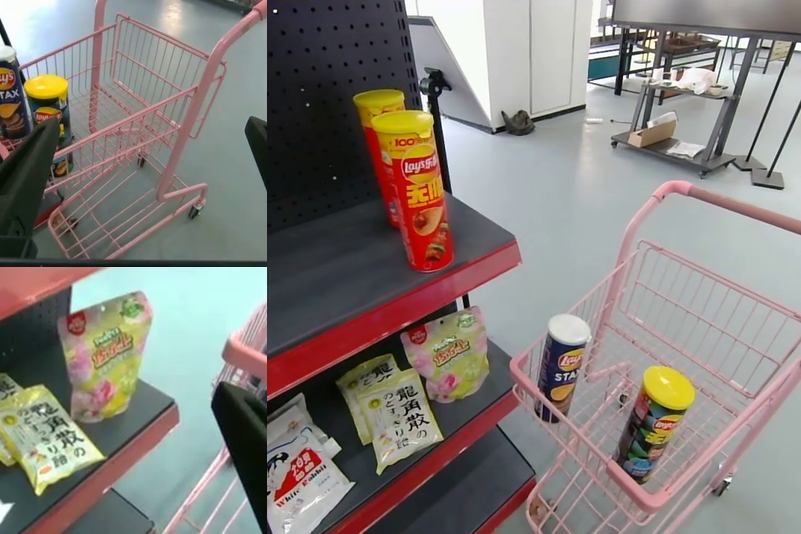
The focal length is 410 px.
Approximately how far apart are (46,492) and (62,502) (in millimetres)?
29

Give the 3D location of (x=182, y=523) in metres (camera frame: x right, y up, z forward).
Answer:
(0.129, -0.347, 1.184)

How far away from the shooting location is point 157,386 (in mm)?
1619

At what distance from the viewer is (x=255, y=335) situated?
645 millimetres

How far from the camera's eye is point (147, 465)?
1.311 m

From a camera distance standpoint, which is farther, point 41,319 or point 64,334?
point 41,319

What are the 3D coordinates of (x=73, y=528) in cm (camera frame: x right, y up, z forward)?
(-14.5, -31.4, 96.8)

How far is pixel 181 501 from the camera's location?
1238 millimetres

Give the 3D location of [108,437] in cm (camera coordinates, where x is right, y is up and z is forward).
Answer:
(-4.5, -6.4, 70.0)

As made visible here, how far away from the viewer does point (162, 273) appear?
7.725 ft

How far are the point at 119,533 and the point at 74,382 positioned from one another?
487 mm

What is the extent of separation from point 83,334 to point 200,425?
3.035 ft

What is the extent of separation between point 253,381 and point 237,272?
2015mm

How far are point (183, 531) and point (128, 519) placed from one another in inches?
8.41

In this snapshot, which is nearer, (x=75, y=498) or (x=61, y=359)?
(x=75, y=498)

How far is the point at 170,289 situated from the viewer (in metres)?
2.217

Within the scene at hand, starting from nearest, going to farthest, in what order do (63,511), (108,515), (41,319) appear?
(63,511) → (41,319) → (108,515)

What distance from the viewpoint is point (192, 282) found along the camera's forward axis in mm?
2316

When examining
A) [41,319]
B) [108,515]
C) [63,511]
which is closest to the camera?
[63,511]

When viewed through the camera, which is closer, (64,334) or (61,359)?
(64,334)

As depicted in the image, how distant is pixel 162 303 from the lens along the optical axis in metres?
2.111

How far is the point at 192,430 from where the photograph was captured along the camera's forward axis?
145.5cm

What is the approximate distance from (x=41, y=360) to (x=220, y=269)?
6.232 feet
